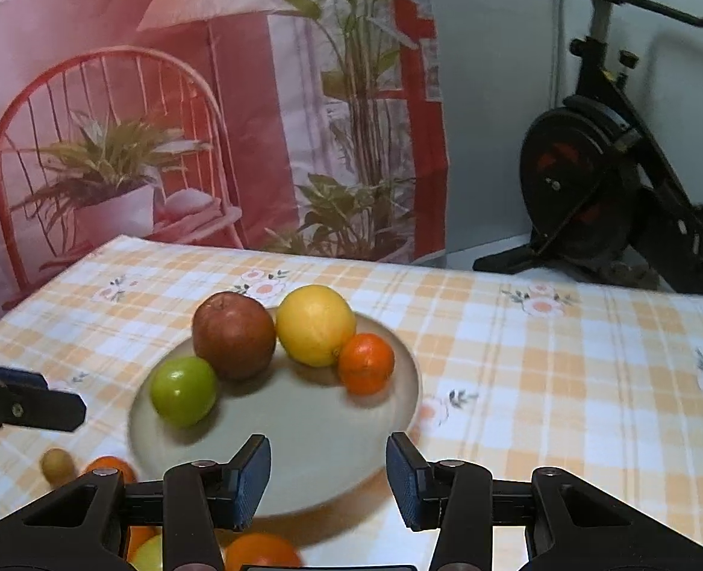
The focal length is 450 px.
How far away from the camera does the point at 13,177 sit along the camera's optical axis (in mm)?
548

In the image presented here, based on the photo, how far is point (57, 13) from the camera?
48.5cm

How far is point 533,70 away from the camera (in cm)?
131.7

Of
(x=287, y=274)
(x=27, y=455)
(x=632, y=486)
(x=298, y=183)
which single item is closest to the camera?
(x=632, y=486)

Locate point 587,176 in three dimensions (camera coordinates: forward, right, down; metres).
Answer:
(1.093, 0.648, -0.314)

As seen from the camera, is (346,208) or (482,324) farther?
(346,208)

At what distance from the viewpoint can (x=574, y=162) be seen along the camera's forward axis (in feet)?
3.707

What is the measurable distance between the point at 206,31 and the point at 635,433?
30.68 inches

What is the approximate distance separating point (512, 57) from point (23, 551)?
5.180 ft

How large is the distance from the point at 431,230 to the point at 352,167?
0.284 metres

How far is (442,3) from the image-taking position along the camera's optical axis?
1.128 meters

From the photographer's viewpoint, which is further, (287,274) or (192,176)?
(192,176)

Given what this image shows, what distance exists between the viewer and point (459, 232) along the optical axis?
1487 millimetres

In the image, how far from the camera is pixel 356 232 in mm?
958

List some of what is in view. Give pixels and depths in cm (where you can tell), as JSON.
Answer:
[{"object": "red apple", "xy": [235, 333], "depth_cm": 29.6}, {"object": "beige plate", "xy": [301, 441], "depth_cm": 26.6}, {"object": "kiwi", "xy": [56, 464], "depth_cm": 23.4}, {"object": "black exercise bike", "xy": [649, 188]}, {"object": "green apple", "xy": [182, 389], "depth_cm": 26.7}, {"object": "lemon", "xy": [315, 326], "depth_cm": 30.3}]

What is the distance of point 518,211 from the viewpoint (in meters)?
1.545

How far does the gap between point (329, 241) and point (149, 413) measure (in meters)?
0.689

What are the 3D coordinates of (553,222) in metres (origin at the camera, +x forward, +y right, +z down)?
(1.298, 0.628, -0.209)
